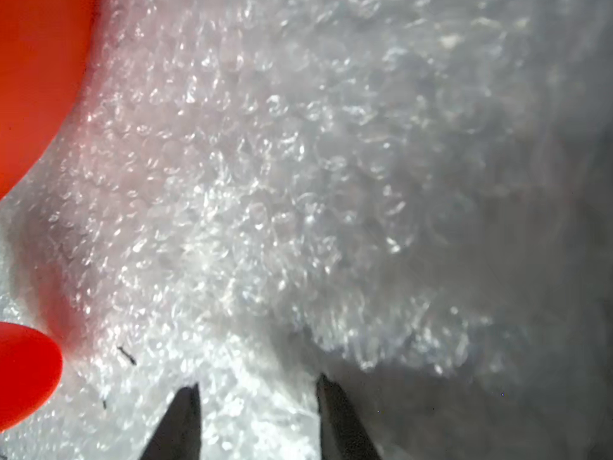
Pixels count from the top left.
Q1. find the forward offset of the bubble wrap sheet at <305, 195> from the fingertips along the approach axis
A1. approximately 25mm

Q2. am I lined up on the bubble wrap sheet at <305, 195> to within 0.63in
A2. no

